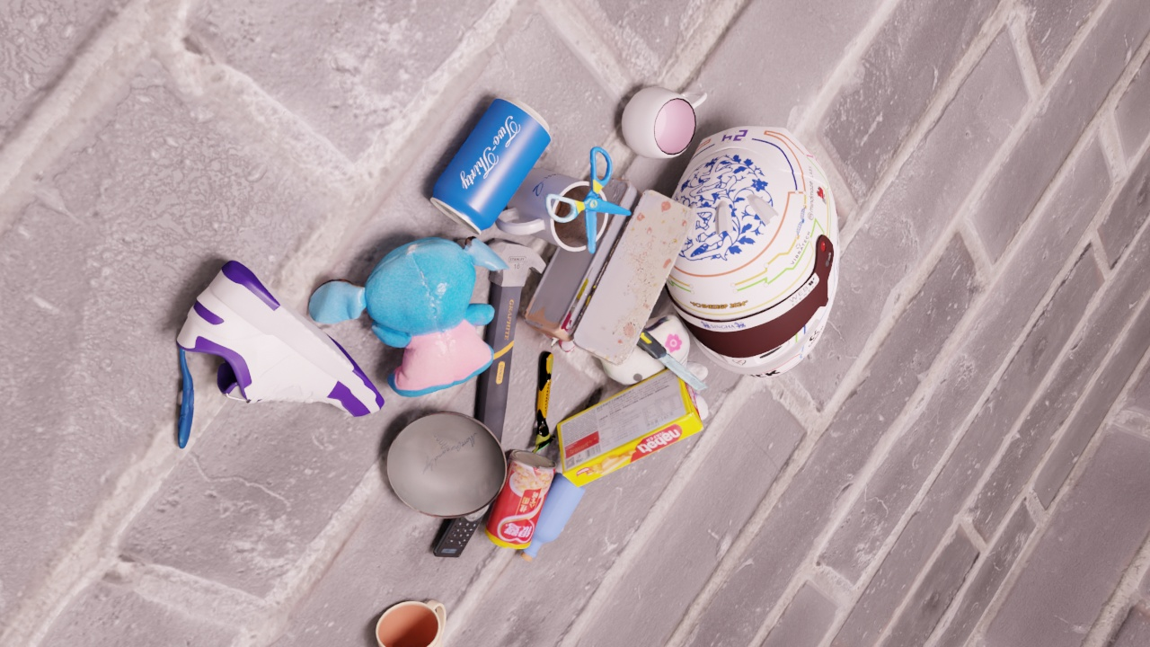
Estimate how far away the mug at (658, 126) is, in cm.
106.5
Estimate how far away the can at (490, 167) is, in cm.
93.9
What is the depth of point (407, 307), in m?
0.881
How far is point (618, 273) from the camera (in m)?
0.981
